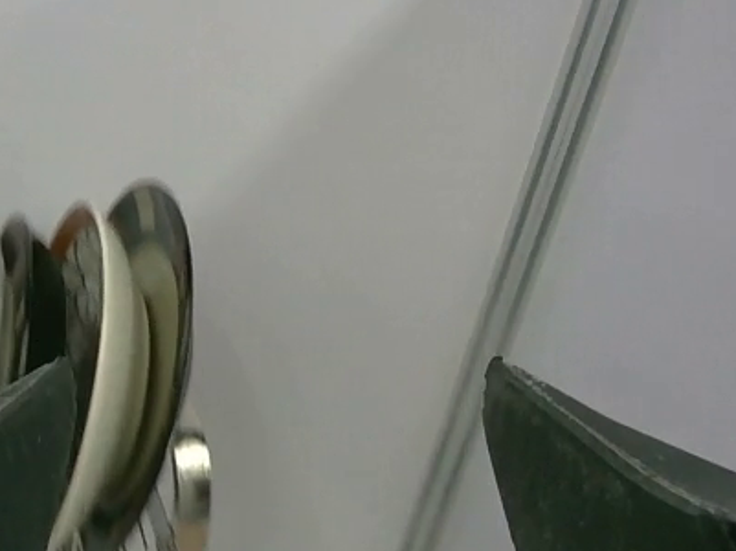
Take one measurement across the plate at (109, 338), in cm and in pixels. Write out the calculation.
True size ≈ 13.7 cm
Edge pixels: (100, 215), (100, 498)
Size in the image = 498 - 215 = 283 px
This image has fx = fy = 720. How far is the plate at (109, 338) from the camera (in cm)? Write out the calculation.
Distance from the camera = focal length · true size / size in the image = 720 · 13.7 / 283 = 34.9 cm
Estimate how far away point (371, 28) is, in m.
0.53
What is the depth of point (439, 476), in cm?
77.7
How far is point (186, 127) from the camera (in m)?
0.52
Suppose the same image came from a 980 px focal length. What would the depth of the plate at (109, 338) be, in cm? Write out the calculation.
Distance from the camera = focal length · true size / size in the image = 980 · 13.7 / 283 = 47.4 cm
